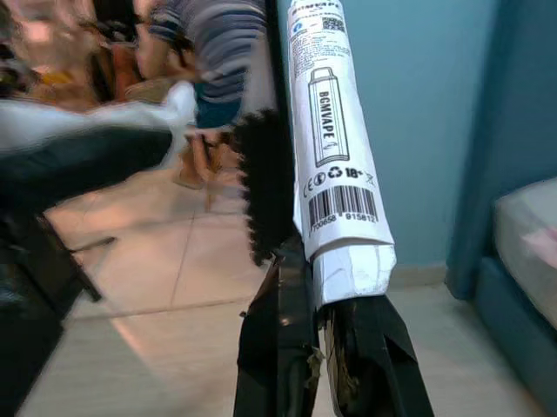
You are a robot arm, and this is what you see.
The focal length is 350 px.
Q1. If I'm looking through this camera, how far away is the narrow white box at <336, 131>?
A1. 95 millimetres

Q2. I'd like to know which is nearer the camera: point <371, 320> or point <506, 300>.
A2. point <371, 320>

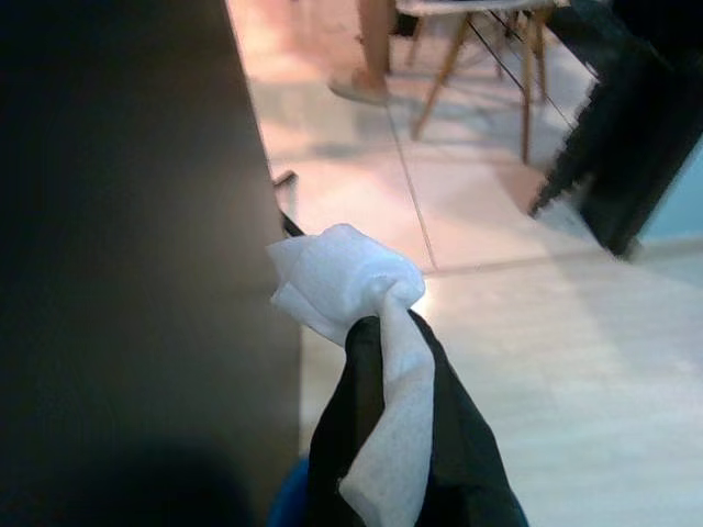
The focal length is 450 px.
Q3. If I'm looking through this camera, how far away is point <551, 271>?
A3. 965 millimetres

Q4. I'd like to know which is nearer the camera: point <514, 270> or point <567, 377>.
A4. point <567, 377>

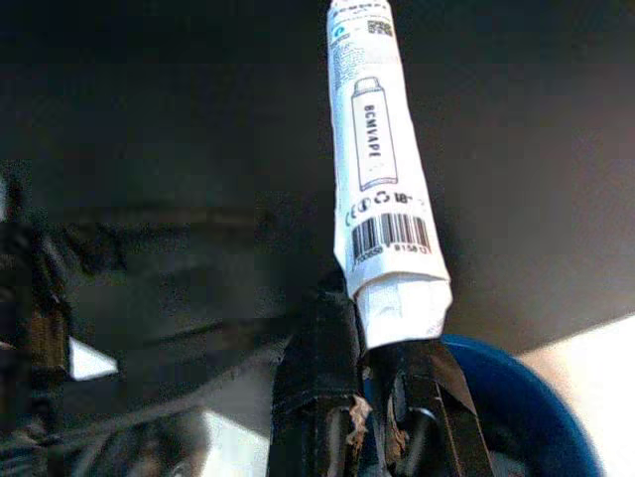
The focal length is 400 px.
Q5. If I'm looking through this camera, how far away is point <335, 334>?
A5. 70 millimetres

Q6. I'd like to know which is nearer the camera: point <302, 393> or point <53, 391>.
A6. point <302, 393>

